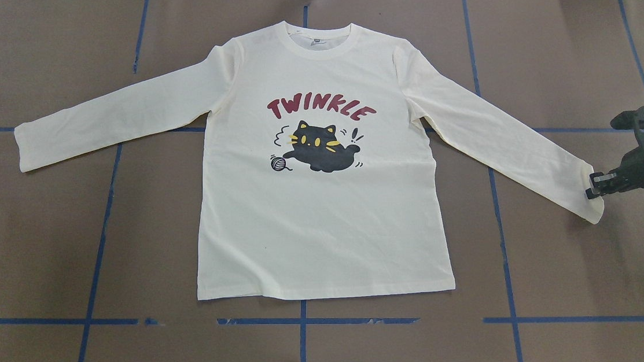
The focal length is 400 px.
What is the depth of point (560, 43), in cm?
98.2
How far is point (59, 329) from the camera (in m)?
0.741
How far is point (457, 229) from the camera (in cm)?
82.3
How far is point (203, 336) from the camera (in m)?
0.742
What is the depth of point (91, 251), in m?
0.797
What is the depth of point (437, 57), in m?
0.973
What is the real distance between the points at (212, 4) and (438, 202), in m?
0.736
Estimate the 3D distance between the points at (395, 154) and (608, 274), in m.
0.476
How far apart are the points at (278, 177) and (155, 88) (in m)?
0.364
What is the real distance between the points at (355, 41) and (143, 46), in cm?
51.0
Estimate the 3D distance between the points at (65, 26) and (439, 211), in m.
0.982
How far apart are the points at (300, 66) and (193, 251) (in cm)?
48.1
